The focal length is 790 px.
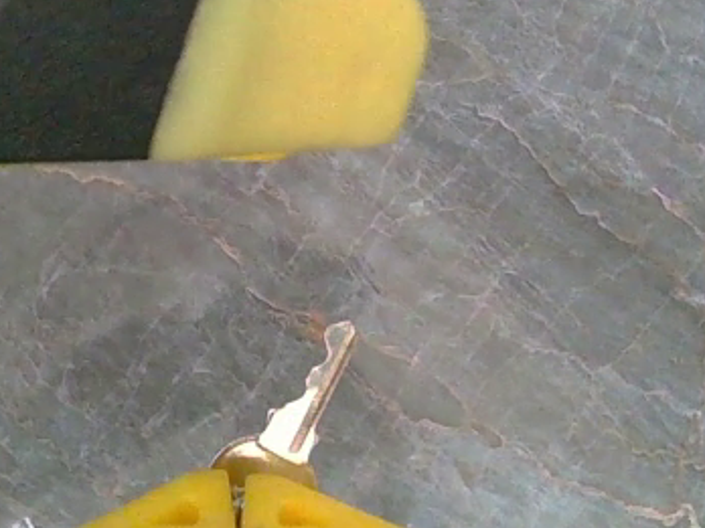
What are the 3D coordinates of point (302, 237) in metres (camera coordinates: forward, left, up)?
(0.284, 0.018, 0.010)

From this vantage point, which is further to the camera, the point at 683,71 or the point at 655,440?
the point at 683,71

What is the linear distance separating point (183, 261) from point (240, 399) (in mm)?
54

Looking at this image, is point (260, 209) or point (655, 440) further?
point (260, 209)

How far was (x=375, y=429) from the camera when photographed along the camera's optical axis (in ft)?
0.863

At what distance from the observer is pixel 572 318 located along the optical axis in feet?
0.889

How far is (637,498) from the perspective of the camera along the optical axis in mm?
254

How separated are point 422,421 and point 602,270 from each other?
7.8 cm

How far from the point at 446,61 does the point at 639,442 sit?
147 mm

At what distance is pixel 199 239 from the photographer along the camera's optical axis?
0.286 m

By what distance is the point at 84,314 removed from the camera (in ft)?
0.917

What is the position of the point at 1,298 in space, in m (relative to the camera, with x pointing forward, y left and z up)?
(0.283, 0.131, -0.013)

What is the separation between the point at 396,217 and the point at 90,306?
0.115 metres

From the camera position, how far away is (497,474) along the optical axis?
0.257 metres

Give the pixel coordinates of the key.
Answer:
(308, 391)

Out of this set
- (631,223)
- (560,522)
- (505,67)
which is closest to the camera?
(560,522)

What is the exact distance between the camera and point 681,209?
28.0cm

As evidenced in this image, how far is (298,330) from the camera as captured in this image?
274 mm
